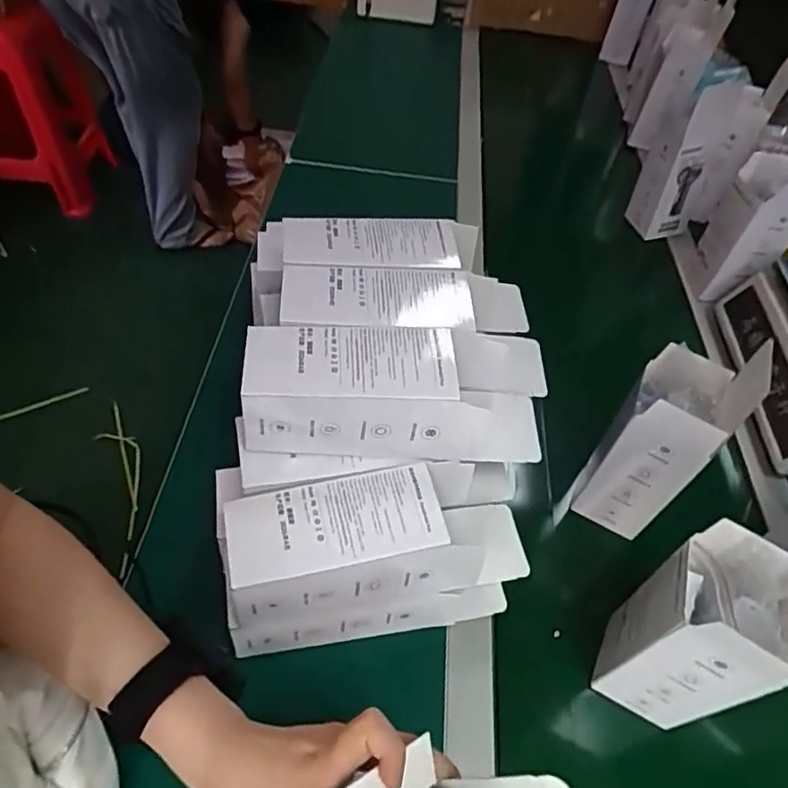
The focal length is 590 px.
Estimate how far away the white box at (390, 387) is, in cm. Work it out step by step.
Edge pixels: (240, 387), (531, 399)
Physical size ~ 23.8 cm
Size in the image = sqrt((531 - 240)**2 + (399 - 387)**2) = 291 px
Distance = focal length * physical size / size in the image = 590 * 23.8 / 291 = 48.3 cm
